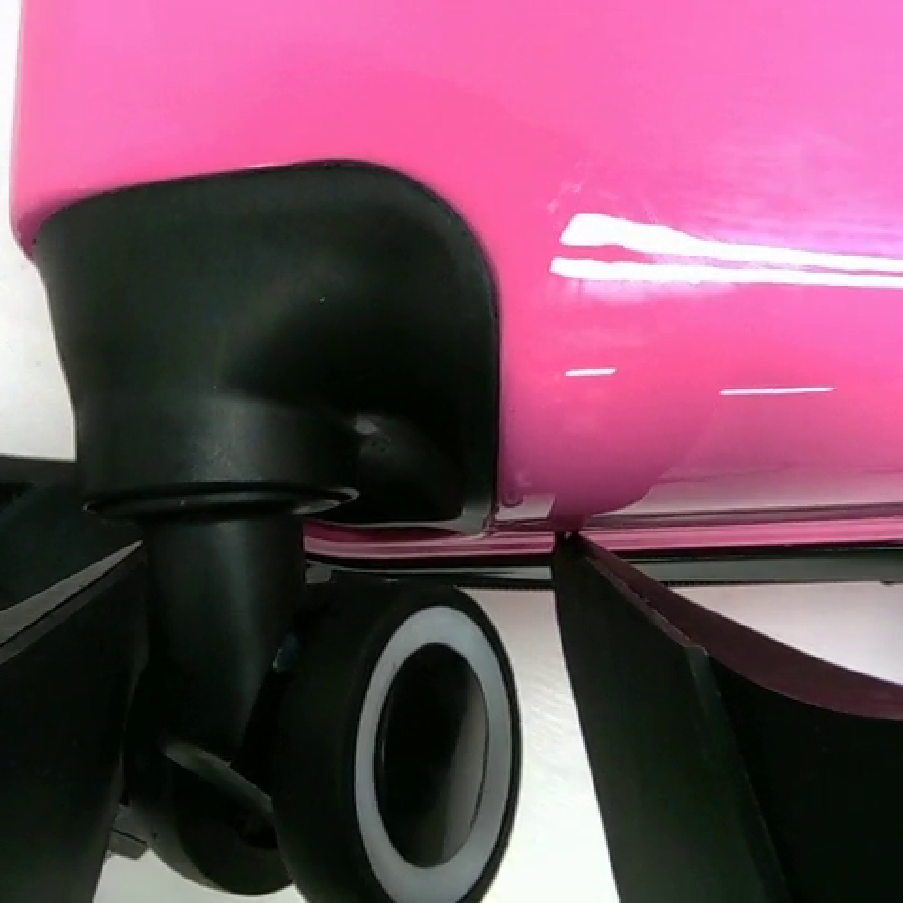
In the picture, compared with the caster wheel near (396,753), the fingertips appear higher.
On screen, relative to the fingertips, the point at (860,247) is higher.
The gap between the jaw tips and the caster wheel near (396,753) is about 1.8 inches.
